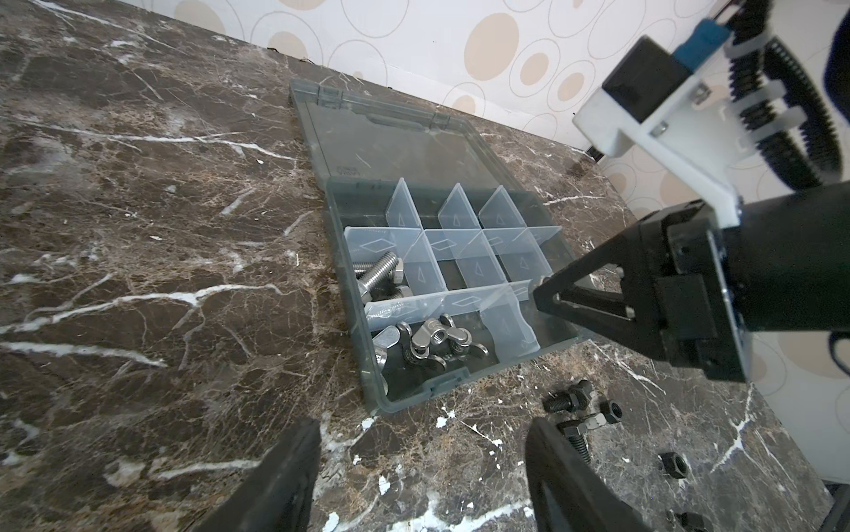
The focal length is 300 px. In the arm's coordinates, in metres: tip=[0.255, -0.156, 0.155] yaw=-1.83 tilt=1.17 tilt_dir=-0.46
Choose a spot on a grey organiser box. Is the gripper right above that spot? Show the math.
Grey organiser box: at (423, 194)
Going straight down, the gripper lands at: (331, 476)
Offset right in the picture ~ 0.052 m
Offset up in the picture ~ 0.248 m
Picture right, in the arm's axes = (cos(yaw), sin(yaw)) = (cos(-1.83), sin(-1.83)) = (-0.256, -0.967)
Picture up, in the arm's axes = (-sin(yaw), cos(yaw)) = (0.967, -0.256)
Move = offset right * picture right + offset up * picture up = 0.052 * (-0.256, -0.967) + 0.248 * (0.967, -0.256) = (0.227, -0.114) m
Goal = tip + move = (0.255, -0.156) + (0.227, -0.114) = (0.482, -0.270) m
Length of the move = sqrt(0.227**2 + (-0.114)**2) = 0.254 m
Lined up (within 0.02 m)? 0.254 >= 0.02, so no
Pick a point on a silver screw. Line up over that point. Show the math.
Silver screw: at (382, 268)
Going straight down, the gripper lands at: (331, 476)
Offset right in the picture ~ 0.013 m
Offset up in the picture ~ 0.144 m
Picture right, in the arm's axes = (cos(yaw), sin(yaw)) = (cos(-1.83), sin(-1.83)) = (-0.256, -0.967)
Picture up, in the arm's axes = (-sin(yaw), cos(yaw)) = (0.967, -0.256)
Move = offset right * picture right + offset up * picture up = 0.013 * (-0.256, -0.967) + 0.144 * (0.967, -0.256) = (0.136, -0.049) m
Goal = tip + move = (0.255, -0.156) + (0.136, -0.049) = (0.391, -0.205) m
Length of the move = sqrt(0.136**2 + (-0.049)**2) = 0.145 m
Lined up before the move (within 0.02 m)? 0.145 >= 0.02, so no
